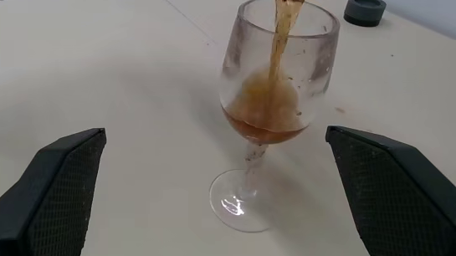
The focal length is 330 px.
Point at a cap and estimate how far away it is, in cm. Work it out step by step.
Position in the image: (366, 10)
Endpoints: (347, 5), (381, 16)
Apparent size = sqrt((381 - 347)^2 + (16 - 5)^2) = 36 px
Real size: about 6.1 cm
Distance from the camera = focal length * real size / apparent size = 330 * 6.1 / 36 = 55.9 cm
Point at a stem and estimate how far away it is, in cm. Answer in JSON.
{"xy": [247, 191], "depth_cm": 30.1}
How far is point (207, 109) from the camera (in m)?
0.396
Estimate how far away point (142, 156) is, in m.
0.335
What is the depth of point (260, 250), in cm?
25.8
